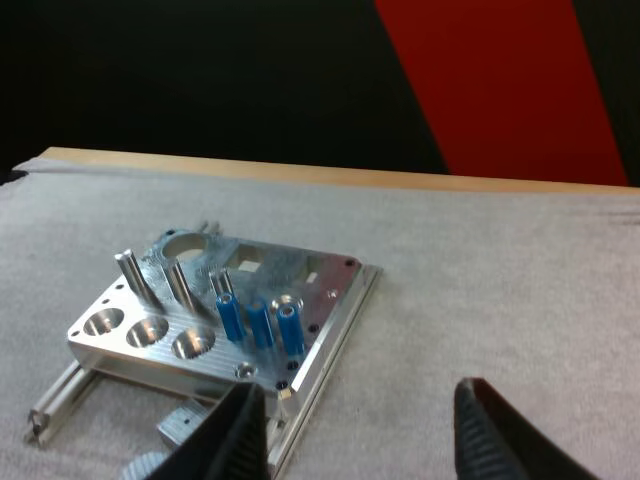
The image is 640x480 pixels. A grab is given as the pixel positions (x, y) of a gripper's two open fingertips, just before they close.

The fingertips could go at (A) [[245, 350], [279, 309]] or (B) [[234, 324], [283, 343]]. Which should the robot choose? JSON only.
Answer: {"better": "A", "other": "blocked"}

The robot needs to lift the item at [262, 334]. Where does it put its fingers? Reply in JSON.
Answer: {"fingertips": [[242, 336], [282, 324]]}

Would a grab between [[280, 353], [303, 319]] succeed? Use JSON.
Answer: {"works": true}

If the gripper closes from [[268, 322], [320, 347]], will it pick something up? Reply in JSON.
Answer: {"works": false, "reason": "blocked"}

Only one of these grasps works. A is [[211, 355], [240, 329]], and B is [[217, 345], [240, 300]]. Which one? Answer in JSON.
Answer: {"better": "B", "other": "finger_hits_object"}

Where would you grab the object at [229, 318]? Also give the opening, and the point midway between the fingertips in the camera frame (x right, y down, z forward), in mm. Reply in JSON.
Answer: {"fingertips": [[217, 321], [249, 319]], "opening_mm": 30, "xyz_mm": [-86, 65, 560]}

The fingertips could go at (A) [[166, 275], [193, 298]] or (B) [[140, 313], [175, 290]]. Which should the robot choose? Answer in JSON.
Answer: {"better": "A", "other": "finger_hits_object"}

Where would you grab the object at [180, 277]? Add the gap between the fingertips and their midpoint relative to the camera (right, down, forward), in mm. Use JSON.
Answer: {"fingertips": [[162, 277], [199, 294]], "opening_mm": 53, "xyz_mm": [-148, 36, 613]}

